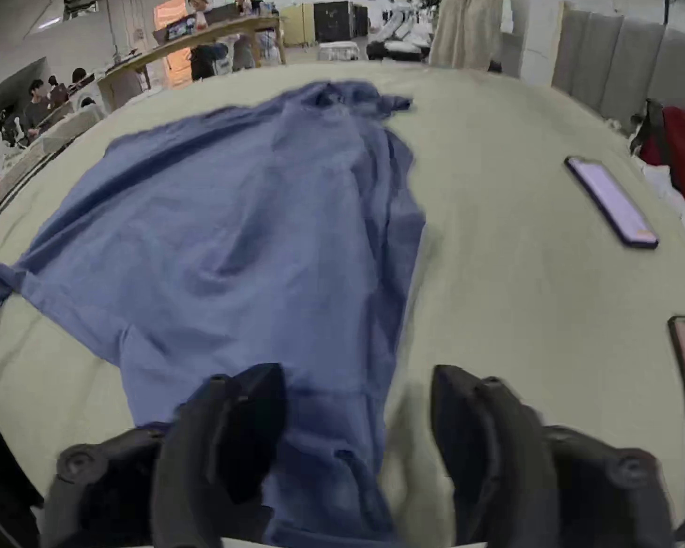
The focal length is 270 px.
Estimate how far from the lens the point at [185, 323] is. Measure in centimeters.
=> 20.0 cm or so.
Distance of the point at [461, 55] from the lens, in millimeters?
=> Somewhere near 961 mm.
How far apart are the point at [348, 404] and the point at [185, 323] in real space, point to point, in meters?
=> Roughly 0.148 m in a straight line.
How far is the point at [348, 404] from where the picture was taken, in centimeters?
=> The camera is 15.1 cm from the point at [348, 404].
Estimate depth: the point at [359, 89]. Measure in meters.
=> About 0.328 m from the camera.
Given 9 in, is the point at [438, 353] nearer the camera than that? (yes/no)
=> yes
